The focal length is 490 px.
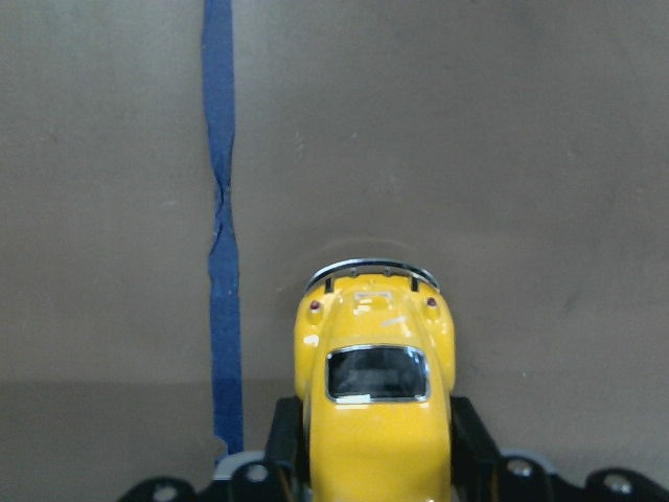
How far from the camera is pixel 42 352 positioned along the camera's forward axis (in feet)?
0.54

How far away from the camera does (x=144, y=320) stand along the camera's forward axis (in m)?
0.16

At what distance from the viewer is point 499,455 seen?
119 mm

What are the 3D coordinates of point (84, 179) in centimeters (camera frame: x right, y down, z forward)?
(-8.3, -2.4, 16.0)

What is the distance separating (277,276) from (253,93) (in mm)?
60

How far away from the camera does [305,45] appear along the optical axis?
0.510 feet

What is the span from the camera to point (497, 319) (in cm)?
16.4

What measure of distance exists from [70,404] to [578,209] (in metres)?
0.18

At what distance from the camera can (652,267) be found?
0.16 m

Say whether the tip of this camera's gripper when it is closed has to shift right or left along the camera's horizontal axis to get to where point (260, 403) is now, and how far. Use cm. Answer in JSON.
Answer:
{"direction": "left", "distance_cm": 3.8}

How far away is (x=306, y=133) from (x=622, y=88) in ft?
0.34

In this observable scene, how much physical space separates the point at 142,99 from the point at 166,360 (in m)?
0.09

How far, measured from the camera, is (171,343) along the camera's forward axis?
0.542 ft

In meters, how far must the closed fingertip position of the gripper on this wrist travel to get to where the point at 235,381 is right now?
0.05

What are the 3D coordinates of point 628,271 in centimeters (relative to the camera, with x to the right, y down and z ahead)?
(9.8, 0.7, 16.2)

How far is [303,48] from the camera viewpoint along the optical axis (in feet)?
0.51

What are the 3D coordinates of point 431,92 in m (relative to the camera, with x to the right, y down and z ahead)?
(0.030, -0.051, 0.157)

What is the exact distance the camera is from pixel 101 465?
170 millimetres

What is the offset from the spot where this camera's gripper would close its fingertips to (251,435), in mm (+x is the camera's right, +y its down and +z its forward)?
(-41, 6, 8)

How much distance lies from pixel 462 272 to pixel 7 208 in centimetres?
15.3

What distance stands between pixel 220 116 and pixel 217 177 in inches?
0.77
